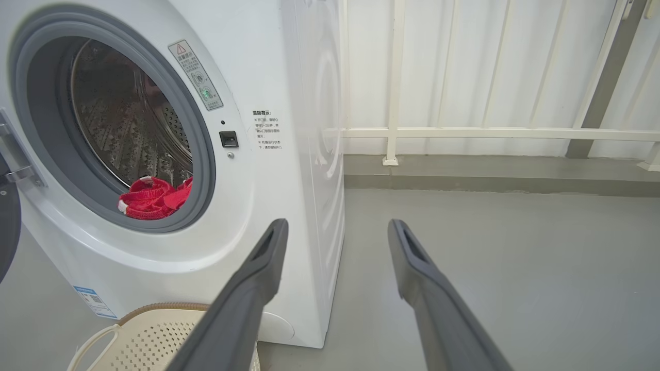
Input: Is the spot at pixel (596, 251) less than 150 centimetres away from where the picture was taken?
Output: Yes.
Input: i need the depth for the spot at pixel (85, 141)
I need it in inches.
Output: Around 18.4 inches.
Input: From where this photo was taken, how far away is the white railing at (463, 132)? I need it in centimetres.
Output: Roughly 112.4 centimetres from the viewpoint.
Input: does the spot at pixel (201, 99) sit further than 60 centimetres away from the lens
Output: No.
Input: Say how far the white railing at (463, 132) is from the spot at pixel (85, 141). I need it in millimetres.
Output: 1274 millimetres
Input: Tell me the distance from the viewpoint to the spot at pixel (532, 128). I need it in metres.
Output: It's about 1.062 metres away.
